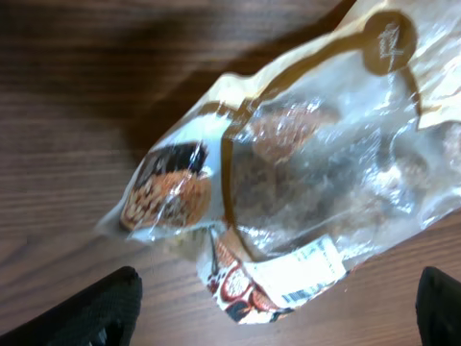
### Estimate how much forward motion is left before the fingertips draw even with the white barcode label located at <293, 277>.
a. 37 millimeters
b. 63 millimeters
a

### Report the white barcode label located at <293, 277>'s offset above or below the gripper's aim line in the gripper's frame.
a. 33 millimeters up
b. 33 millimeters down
b

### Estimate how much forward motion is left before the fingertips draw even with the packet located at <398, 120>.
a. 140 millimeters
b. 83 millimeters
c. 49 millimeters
c

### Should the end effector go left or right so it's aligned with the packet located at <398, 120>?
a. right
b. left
a

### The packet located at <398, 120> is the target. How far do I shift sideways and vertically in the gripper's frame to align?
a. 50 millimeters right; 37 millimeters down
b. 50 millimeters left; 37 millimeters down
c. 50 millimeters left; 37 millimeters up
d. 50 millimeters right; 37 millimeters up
d

